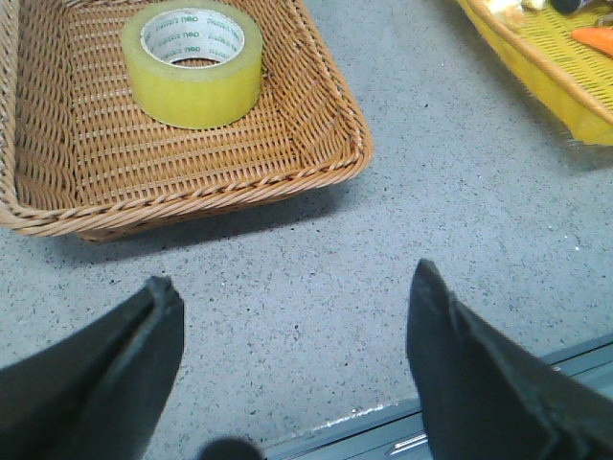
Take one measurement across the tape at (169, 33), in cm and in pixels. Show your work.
Actual size ≈ 10.2 cm
Opposite edges: (126, 64), (261, 64)
Size in the image = 261 − 126 = 135 px
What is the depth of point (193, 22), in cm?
40.5
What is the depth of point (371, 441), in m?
0.276
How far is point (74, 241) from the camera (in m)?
0.332
